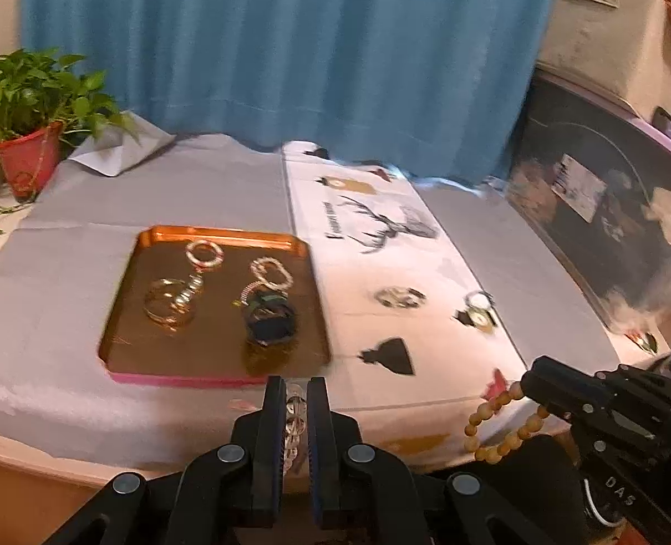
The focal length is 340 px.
How far away from the viewer does the spot at [432, 42] sit in millimetres? A rough figure will do. Format: JSON
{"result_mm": 628}
How far apart, point to point, are the spot at [44, 382] and the spot at [471, 482] in millimetres? A rough figure will do. Format: JSON
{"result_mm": 381}
is the spot at [44, 382] nearer to camera compared to the spot at [471, 482]
Format: JSON
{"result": false}
Work out how far the spot at [317, 126] is from the spot at [45, 251]. I need it in millimetres. A rough figure will do. Format: JSON
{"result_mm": 662}
Between the spot at [346, 100] and the spot at [45, 251], which is further from where the shot was taken? Format: JSON
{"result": "spot at [346, 100]"}
